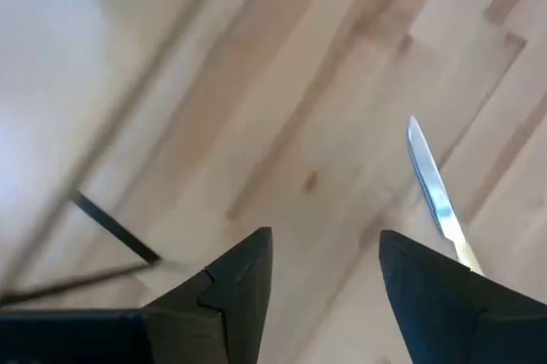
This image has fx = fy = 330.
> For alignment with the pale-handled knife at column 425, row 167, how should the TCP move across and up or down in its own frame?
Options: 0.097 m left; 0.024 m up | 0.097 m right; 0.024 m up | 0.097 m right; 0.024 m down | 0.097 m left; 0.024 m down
0.097 m right; 0.024 m down
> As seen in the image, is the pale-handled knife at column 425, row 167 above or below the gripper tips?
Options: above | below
above
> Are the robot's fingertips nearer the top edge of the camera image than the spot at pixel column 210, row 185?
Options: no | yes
no
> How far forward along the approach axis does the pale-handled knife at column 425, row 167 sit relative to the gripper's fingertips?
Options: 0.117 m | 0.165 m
0.165 m
